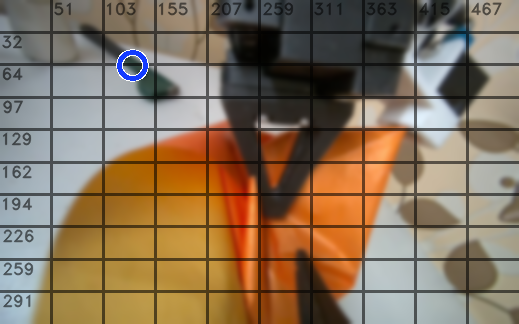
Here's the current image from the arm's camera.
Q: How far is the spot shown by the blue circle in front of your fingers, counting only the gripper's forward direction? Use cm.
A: 31.9
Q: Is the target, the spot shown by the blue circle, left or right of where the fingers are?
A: left
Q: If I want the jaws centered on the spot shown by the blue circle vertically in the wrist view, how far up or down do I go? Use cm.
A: up: 7.9
